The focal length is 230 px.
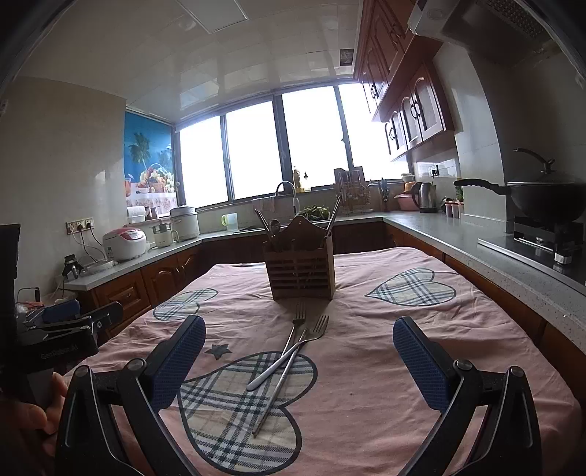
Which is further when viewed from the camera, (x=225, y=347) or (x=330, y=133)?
(x=330, y=133)

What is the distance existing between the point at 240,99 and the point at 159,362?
276.3cm

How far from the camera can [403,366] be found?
23.5 cm

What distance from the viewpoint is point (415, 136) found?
119.6 centimetres

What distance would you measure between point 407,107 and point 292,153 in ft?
4.311

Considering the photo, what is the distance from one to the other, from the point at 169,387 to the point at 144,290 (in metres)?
1.337

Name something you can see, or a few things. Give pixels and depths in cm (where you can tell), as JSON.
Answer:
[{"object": "wok", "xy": [542, 203]}, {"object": "brown slatted wooden utensil holder", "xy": [302, 271], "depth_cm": 48.7}]

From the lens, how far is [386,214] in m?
1.582

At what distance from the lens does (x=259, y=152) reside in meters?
2.266

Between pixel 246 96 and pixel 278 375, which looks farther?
pixel 246 96

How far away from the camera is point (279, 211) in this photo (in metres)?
2.122

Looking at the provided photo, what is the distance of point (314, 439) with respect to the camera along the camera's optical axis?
16.0 cm

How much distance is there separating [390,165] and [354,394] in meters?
2.297

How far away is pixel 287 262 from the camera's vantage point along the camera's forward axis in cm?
49.3

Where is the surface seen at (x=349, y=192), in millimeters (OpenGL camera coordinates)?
(437, 498, -1834)

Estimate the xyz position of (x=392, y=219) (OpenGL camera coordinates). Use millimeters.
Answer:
(575, 194, -1275)

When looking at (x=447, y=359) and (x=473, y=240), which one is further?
(x=473, y=240)

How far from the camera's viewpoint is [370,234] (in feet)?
4.989
